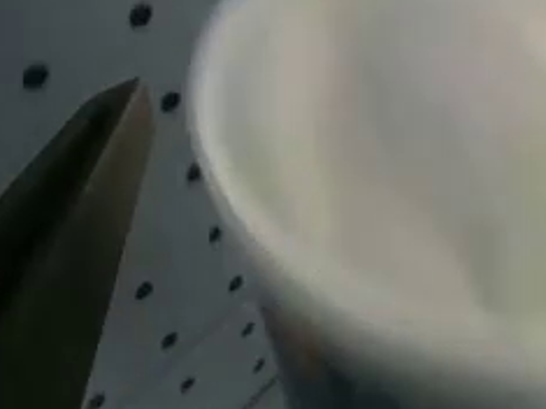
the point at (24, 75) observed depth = 0.15 metres
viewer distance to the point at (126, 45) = 0.16 metres
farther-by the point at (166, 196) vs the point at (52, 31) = 0.04 metres
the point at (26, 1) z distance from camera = 0.14 metres
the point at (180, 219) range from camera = 0.20 metres
